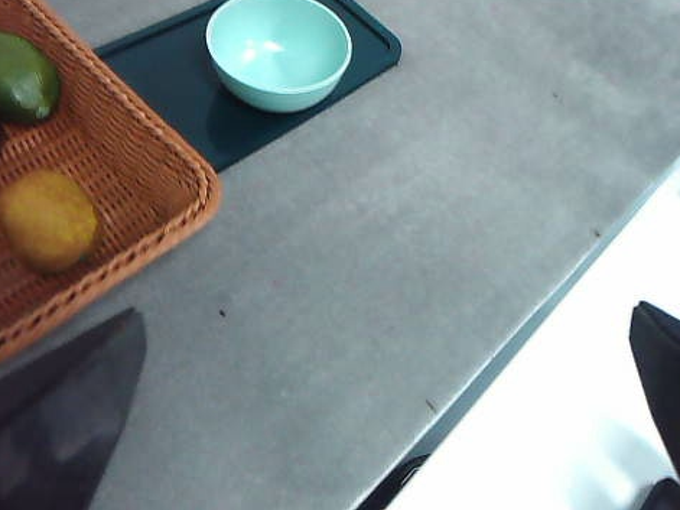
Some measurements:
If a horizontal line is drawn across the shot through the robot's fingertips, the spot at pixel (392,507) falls below it.
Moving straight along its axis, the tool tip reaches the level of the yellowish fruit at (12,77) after 14.0 inches.
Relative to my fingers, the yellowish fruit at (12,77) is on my left.
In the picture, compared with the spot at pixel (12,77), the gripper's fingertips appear lower.
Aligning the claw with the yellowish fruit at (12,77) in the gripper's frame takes 10.6 inches left and 1.3 inches down.
